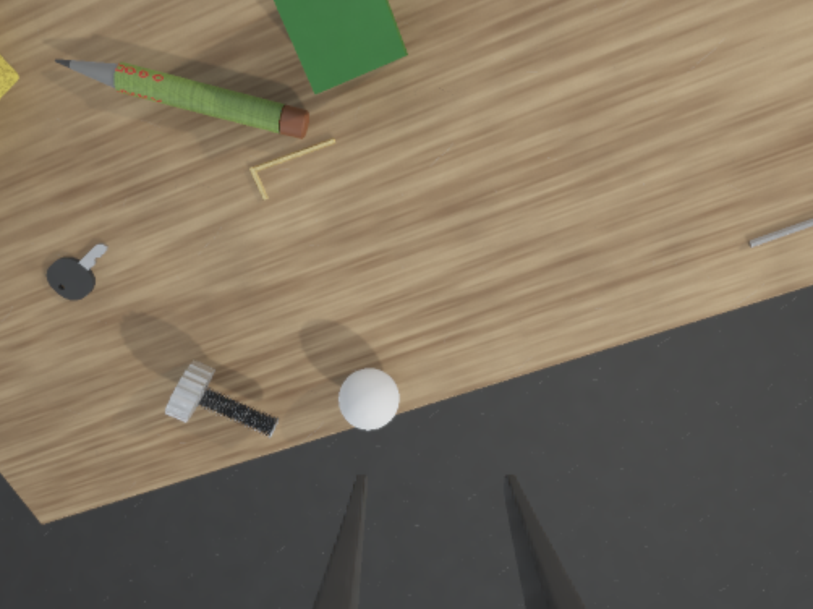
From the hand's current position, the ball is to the left.
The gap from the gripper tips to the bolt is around ten inches.
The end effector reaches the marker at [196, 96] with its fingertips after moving five inches to the left, four inches up and eight inches forward.
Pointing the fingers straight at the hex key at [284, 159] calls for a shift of three inches to the left and two inches up.
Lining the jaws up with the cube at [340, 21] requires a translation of one inch to the left and five inches up.
